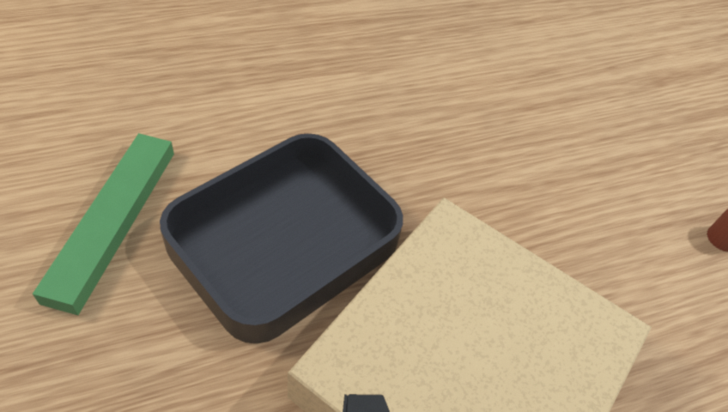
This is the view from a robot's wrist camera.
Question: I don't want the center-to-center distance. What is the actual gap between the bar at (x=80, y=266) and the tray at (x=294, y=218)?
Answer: roughly 0.018 meters

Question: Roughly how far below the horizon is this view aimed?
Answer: roughly 52°

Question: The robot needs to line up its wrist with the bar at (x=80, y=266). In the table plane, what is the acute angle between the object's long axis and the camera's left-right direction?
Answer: roughly 76°

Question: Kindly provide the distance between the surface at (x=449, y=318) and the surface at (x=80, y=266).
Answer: roughly 0.155 meters

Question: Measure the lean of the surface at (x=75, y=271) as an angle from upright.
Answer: roughly 90°

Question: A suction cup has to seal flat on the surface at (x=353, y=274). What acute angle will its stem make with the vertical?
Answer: roughly 90°

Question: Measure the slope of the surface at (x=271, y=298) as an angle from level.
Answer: roughly 0°

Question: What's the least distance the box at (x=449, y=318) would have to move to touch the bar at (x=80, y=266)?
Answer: roughly 0.094 meters

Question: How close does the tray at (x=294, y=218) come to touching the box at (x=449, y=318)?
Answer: roughly 0.007 meters

